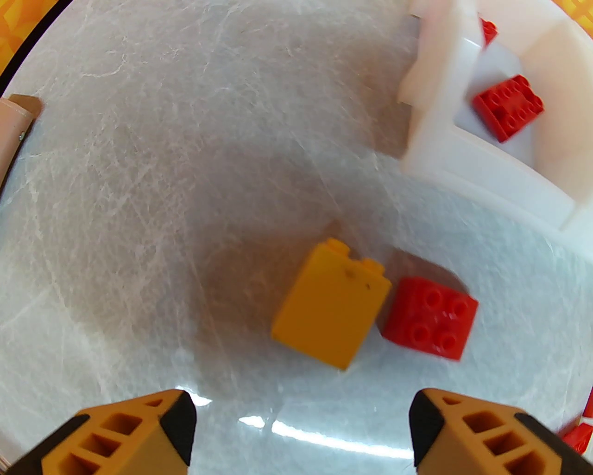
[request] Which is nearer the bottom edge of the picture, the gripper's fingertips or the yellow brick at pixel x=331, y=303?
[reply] the gripper's fingertips
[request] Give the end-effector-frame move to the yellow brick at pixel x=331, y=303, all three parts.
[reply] right: 0.8 inches, then up: 0.6 inches, then forward: 1.1 inches
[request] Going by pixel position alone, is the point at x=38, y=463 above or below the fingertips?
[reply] below
